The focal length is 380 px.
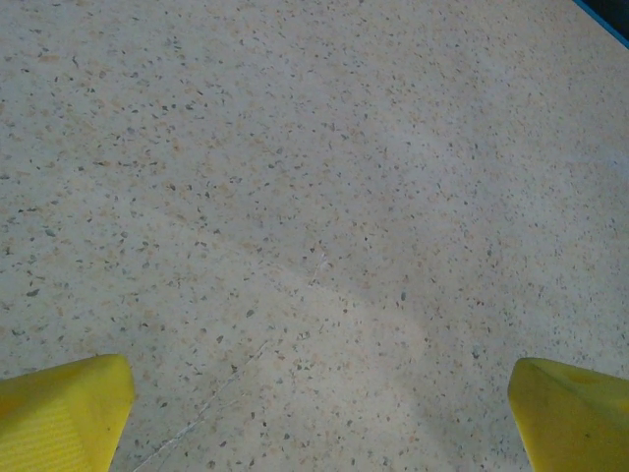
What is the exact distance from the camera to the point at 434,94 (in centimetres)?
28.9

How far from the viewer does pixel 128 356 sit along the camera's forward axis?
16.4 centimetres

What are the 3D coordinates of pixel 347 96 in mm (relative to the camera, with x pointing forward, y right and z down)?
(253, 22, -92)

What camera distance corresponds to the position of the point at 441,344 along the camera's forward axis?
0.770 ft

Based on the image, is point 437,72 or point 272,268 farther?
point 437,72

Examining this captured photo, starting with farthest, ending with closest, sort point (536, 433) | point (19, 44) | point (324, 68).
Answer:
point (324, 68), point (19, 44), point (536, 433)

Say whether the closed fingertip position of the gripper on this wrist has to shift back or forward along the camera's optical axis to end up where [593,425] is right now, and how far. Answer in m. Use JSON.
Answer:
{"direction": "back", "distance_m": 0.026}

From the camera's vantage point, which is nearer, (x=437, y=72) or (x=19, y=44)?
(x=19, y=44)

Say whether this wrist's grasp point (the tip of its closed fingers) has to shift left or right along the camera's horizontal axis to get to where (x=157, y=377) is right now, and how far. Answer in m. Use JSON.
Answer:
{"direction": "left", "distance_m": 0.070}

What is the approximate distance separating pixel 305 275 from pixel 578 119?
33.6 cm

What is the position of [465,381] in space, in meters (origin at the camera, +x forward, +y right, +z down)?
(0.235, 0.093, 0.090)

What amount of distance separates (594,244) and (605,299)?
0.05m

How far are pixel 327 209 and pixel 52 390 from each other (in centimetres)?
16.9

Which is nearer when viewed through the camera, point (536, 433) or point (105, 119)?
point (536, 433)

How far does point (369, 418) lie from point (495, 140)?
0.767 ft

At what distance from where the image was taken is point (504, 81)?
1.093 ft

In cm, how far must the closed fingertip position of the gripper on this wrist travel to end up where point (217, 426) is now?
10.5

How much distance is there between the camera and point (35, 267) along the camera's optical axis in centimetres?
15.8

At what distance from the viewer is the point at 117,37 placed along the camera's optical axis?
0.20m

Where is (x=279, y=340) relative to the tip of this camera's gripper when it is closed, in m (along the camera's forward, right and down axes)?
(0.101, -0.019, 0.019)

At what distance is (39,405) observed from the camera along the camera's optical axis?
6.7cm

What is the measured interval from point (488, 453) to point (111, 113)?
285 millimetres

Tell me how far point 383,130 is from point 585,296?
0.21m

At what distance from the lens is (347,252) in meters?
0.22

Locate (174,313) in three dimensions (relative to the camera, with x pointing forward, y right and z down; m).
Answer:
(0.176, -0.065, 0.036)

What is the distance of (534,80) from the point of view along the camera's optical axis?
1.159 ft

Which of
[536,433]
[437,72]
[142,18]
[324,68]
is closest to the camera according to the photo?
[536,433]
